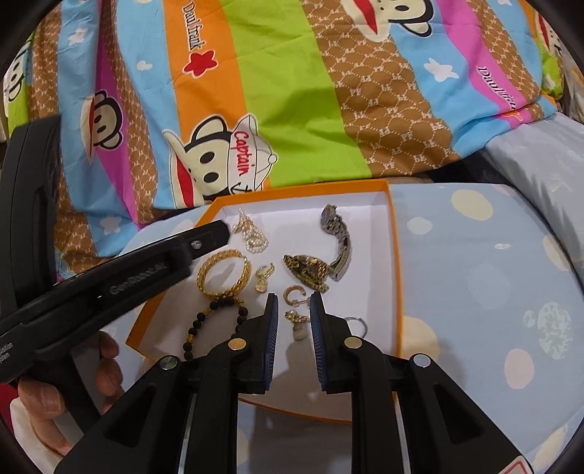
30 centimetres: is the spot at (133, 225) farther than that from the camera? yes
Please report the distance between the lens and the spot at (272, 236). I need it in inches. Around 9.2 inches.
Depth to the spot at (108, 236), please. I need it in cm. Estimated at 45.1 centimetres.
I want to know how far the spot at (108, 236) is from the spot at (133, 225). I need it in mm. My estimate is 84 millimetres.
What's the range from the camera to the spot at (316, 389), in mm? The spot at (316, 389) sits about 119 millimetres away.
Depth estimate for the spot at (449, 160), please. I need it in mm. 237 millimetres.
